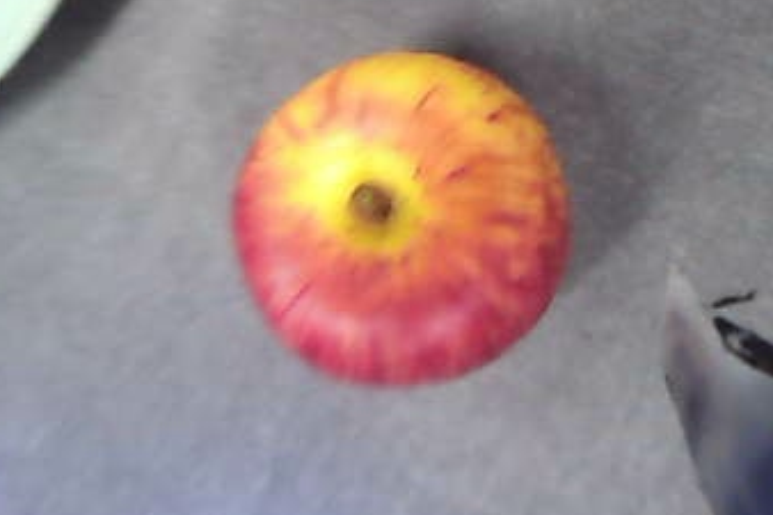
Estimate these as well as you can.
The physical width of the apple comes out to 0.068 meters.
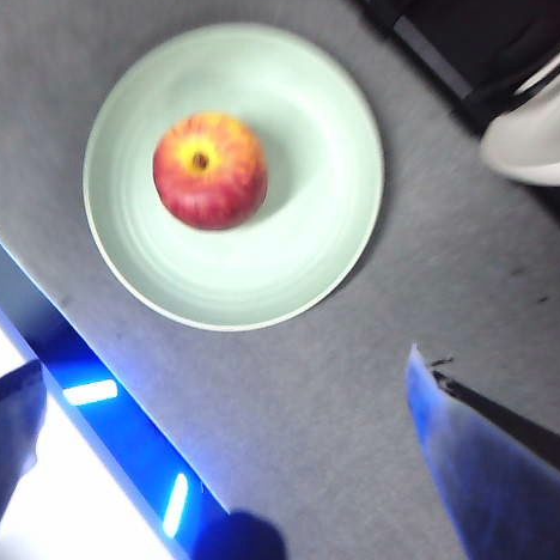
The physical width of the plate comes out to 0.200 meters.
